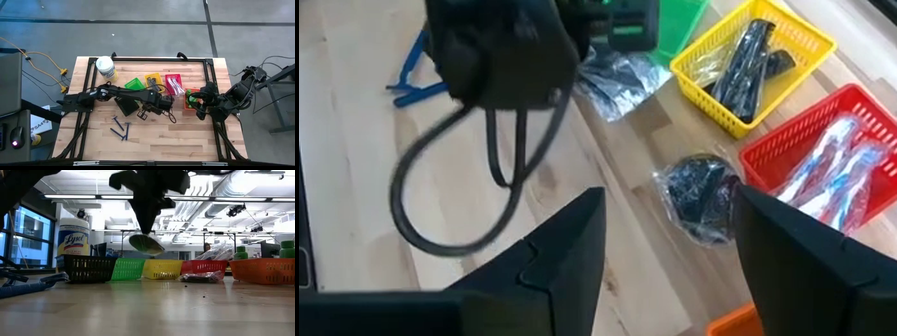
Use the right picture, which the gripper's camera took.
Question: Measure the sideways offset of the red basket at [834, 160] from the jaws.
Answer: 176 mm to the right to line up with the red basket at [834, 160].

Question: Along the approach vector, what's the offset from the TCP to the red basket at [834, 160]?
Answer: Something like 261 mm.

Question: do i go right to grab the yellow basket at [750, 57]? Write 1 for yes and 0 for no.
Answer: 1

